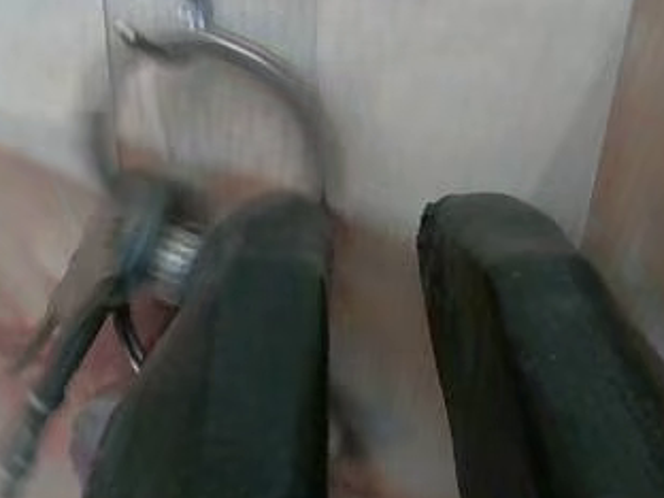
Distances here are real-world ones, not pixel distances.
What is the direct line distance between the point at (x=618, y=352) and the point at (x=426, y=273)? No need to be exact.

4 cm

What's the z-distance of the point at (x=499, y=281) from the camera? No need to be exact.

8 cm

More than 18 cm between the camera and the point at (x=537, y=198)? (Y/N)

N

Tell me the distance from the camera to the point at (x=90, y=11). No need to be exact.

12 cm

The point at (x=618, y=352) vs the point at (x=426, y=273): is the first one farther from the camera? (Y/N)

N

